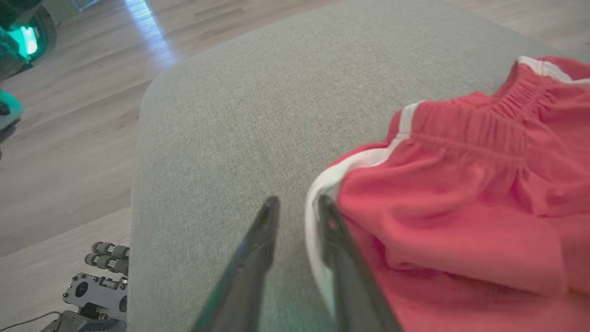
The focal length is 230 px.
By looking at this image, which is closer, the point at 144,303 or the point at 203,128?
the point at 144,303

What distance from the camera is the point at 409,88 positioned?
0.213 meters

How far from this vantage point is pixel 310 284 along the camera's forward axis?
135 millimetres

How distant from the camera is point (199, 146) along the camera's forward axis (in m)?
0.223

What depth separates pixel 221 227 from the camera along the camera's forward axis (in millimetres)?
174

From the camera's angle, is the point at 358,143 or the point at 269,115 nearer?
the point at 358,143

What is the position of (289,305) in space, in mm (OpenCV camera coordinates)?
(-4, 71, 132)

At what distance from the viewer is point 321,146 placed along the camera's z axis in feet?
0.638

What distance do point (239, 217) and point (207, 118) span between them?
130 mm

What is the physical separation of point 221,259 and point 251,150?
0.330 ft

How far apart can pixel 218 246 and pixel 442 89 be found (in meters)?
0.236

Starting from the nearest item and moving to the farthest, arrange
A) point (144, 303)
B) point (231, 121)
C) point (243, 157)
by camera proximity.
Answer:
point (144, 303) < point (243, 157) < point (231, 121)

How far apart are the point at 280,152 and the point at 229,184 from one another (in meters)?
0.052

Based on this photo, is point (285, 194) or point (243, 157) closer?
point (285, 194)

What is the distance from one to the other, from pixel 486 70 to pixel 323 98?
0.154m

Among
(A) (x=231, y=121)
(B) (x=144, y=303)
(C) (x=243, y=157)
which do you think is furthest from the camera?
(A) (x=231, y=121)

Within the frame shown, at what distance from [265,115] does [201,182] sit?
3.73 inches

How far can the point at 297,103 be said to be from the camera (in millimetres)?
237

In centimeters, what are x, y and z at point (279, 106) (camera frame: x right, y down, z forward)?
(-1.7, -8.2, 23.9)

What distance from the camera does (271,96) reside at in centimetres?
25.2

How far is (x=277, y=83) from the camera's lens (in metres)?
0.263

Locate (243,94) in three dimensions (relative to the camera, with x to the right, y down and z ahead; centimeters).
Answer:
(-6.0, -10.4, 26.2)

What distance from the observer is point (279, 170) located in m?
0.191
